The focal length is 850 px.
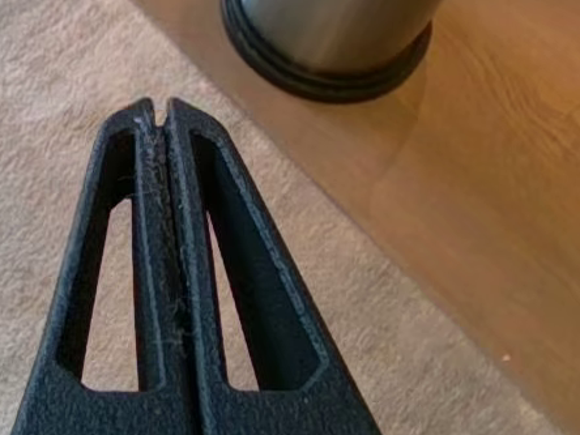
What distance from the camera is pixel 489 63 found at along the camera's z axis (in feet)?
3.277

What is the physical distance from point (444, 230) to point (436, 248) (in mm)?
23

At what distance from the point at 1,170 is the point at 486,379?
1.619ft

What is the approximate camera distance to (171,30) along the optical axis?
0.916 m

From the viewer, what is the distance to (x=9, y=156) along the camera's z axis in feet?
2.645

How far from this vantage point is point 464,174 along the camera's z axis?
934 millimetres

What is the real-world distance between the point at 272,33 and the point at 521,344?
1.266 ft

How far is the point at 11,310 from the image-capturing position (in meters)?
0.749

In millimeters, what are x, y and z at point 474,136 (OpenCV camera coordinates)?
(184, -86, 955)

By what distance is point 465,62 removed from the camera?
39.06 inches

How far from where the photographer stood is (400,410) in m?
0.809

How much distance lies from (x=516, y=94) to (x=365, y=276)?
28.7cm

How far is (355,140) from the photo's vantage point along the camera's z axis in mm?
918

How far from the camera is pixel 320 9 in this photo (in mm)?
844

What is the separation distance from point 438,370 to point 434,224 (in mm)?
148

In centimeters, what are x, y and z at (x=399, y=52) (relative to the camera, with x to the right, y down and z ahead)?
(10.7, -17.2, 92.7)

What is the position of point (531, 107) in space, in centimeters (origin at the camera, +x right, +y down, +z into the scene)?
(24.8, -11.9, 98.8)
